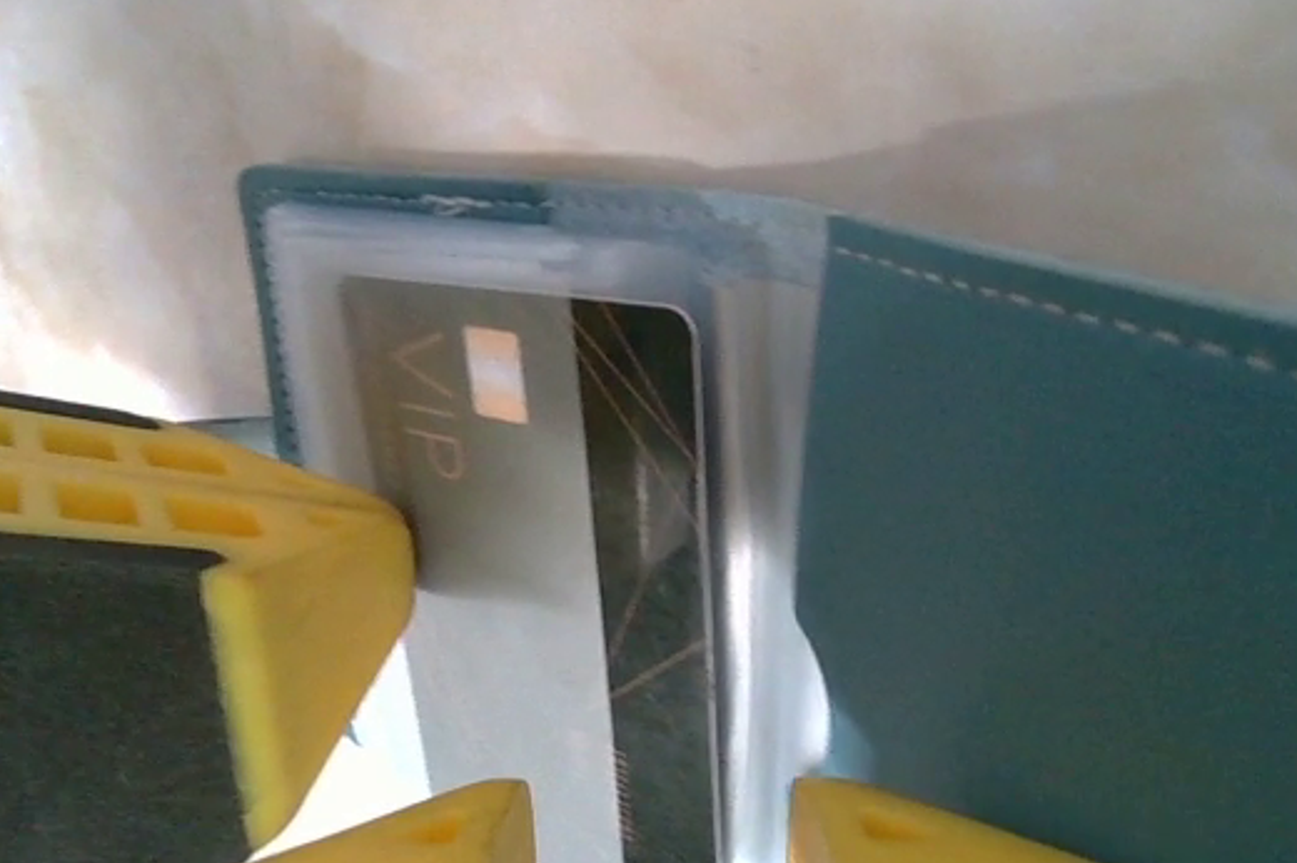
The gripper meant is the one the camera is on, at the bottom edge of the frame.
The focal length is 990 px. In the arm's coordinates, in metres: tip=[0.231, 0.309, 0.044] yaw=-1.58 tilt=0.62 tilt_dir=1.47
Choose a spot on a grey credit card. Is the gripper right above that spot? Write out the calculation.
Grey credit card: pixel (532, 420)
Where the gripper would land: (778, 703)
Gap right in the picture ≈ -0.032 m
Gap up in the picture ≈ 0.029 m
Picture right, in the arm's axes = (cos(yaw), sin(yaw)) = (cos(-1.58), sin(-1.58)) = (-0.009, -1.000)
Picture up, in the arm's axes = (-sin(yaw), cos(yaw)) = (1.000, -0.009)
Move = gap right · picture right + gap up · picture up = -0.032 · (-0.009, -1.000) + 0.029 · (1.000, -0.009) = (0.029, 0.032) m
Goal = tip + move = (0.231, 0.309) + (0.029, 0.032) = (0.260, 0.341) m
Distance to move = √(0.029² + 0.032²) = 0.043 m
Lined up (within 0.02 m)? 0.043 ≥ 0.02, so no
